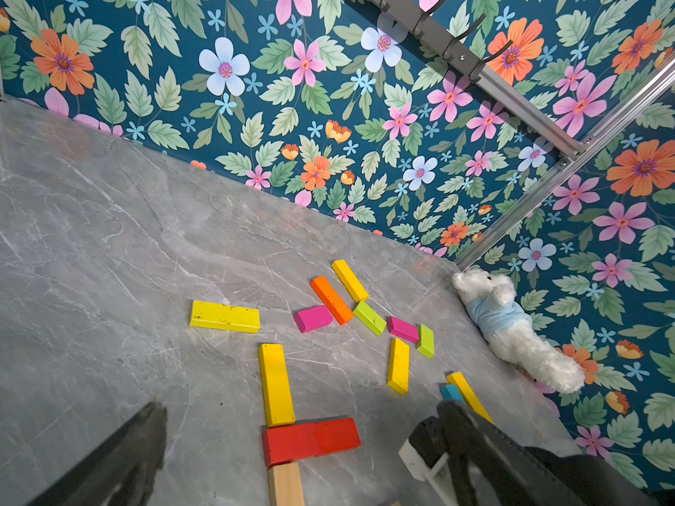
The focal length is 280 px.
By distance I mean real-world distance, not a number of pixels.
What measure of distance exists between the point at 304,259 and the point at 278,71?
33.3 cm

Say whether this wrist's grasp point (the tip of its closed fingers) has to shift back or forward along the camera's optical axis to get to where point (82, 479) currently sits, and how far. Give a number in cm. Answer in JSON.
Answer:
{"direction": "back", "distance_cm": 3.7}

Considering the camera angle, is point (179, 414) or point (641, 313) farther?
point (641, 313)

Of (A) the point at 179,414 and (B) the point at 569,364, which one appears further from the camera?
(B) the point at 569,364

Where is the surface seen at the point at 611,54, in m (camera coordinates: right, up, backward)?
(0.546, 0.375, -0.634)

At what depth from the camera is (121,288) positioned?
1.041ft

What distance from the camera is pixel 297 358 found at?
15.33 inches

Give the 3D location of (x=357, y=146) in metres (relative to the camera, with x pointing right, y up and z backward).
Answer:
(0.041, 0.225, -0.648)

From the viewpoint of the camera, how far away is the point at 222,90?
0.52 m

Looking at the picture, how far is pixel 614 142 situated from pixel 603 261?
0.869 ft

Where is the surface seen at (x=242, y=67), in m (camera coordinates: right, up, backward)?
(-0.176, 0.316, -0.503)

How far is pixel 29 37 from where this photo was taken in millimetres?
404

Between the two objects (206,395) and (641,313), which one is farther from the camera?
(641,313)

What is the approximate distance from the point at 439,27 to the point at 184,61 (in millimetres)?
443

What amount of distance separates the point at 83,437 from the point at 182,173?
43.0cm

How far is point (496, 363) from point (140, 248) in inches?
28.49

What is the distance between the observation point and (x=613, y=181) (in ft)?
2.35

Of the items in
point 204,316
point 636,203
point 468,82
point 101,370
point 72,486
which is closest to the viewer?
point 72,486

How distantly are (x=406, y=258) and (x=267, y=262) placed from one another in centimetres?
42.8

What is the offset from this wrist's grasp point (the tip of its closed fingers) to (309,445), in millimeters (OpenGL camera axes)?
(-23, -146, -213)

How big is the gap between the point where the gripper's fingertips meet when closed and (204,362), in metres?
0.27

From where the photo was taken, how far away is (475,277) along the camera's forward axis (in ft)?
2.33

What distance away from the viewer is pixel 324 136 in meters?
0.62

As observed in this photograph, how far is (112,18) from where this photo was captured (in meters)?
0.42

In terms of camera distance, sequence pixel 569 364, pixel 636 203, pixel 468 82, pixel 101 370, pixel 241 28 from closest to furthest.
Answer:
pixel 101 370 → pixel 241 28 → pixel 569 364 → pixel 468 82 → pixel 636 203

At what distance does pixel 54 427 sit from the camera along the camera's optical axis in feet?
0.70

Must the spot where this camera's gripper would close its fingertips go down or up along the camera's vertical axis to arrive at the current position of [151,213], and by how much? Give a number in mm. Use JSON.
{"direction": "up", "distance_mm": 109}
